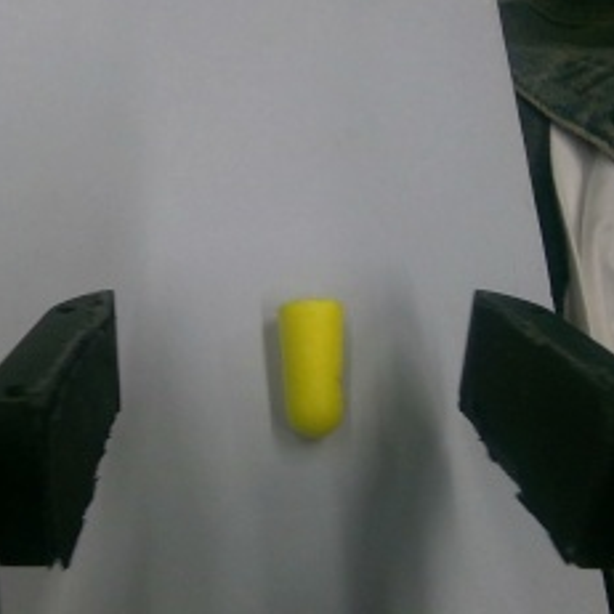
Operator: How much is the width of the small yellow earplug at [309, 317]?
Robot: approx. 1 cm
